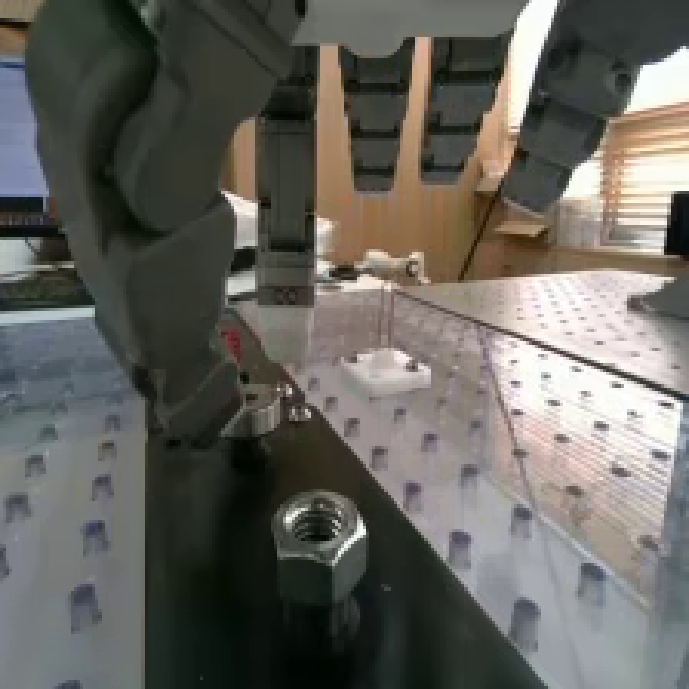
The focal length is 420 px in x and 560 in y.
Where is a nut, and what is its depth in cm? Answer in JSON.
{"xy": [327, 564], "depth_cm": 7.8}
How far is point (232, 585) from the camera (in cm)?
9.6
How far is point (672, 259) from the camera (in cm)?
210.6
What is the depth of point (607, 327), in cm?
33.7
